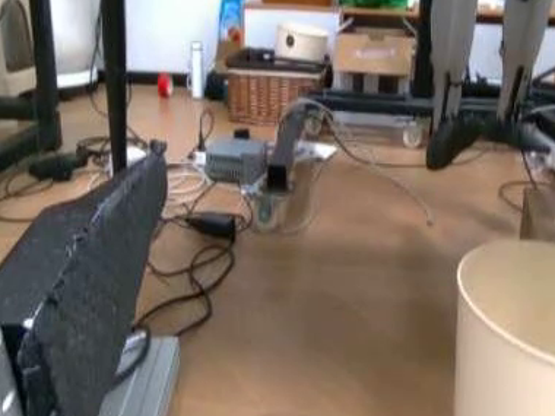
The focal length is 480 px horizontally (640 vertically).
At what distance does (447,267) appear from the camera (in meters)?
1.09

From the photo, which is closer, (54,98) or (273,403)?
(273,403)

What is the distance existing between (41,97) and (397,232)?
4.222ft

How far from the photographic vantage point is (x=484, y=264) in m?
0.59

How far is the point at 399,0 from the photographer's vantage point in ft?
6.97

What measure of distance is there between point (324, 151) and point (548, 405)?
136.8 cm

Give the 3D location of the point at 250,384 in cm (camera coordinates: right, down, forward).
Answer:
(-4.1, 21.7, 80.6)

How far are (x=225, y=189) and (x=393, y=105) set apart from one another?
723 mm

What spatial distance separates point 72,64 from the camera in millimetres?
2379

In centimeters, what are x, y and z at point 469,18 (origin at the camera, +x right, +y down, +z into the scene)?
(44.0, -32.5, 101.8)

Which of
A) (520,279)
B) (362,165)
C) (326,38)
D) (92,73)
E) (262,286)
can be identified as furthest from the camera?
(92,73)

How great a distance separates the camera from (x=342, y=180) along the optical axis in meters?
1.54

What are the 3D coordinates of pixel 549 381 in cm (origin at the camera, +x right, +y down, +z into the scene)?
(24.9, 11.9, 41.7)

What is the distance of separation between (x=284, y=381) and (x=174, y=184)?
32.09 inches

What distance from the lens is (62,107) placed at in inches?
90.36

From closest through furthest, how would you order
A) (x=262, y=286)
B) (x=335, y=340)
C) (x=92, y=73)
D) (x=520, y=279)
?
(x=520, y=279), (x=335, y=340), (x=262, y=286), (x=92, y=73)

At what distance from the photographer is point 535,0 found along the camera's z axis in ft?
3.52

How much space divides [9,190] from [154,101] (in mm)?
1039

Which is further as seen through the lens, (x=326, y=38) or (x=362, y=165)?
(x=326, y=38)

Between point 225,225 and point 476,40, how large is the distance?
5.061ft

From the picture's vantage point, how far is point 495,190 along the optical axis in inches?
57.85

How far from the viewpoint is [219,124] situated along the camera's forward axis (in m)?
2.11

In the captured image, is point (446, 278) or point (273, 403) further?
point (446, 278)
